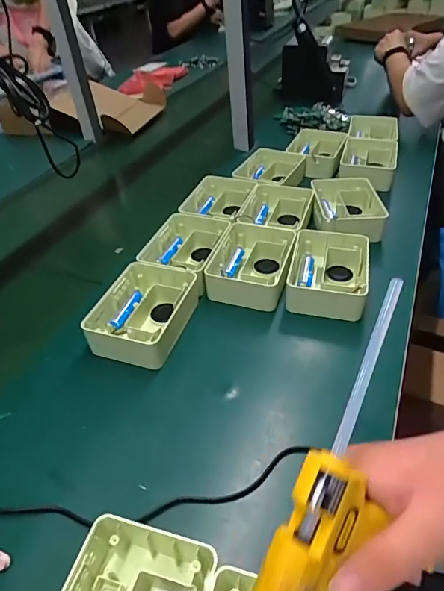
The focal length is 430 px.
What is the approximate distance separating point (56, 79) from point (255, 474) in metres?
1.285

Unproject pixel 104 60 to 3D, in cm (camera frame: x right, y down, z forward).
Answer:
(-52.5, -105.1, 190.5)

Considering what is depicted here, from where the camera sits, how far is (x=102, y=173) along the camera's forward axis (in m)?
1.278

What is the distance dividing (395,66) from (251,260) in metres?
0.863

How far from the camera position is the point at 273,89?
1.360 m

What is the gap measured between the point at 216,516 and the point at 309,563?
0.177 m

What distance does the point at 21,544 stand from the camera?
379mm

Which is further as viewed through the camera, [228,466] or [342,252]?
[342,252]

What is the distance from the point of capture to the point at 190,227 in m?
0.708

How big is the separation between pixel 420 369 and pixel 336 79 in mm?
854

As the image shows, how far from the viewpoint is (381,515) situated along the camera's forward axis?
0.842ft

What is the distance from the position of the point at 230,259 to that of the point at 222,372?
0.677 ft

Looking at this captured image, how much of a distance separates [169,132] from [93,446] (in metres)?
1.223

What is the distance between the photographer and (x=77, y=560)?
0.330m

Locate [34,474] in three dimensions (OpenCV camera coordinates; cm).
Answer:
(-19.0, 18.3, 43.4)

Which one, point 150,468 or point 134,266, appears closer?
point 150,468

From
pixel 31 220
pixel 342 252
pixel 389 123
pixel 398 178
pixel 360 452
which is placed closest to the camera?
pixel 360 452

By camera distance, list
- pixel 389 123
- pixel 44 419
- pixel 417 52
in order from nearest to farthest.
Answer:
pixel 44 419
pixel 389 123
pixel 417 52

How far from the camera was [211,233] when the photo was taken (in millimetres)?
690

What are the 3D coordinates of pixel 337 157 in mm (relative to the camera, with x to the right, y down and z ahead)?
(238, -286, 881)

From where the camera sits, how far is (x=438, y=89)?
96.9 centimetres

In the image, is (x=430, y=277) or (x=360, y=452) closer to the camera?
(x=360, y=452)

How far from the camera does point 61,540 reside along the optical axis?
1.254 ft
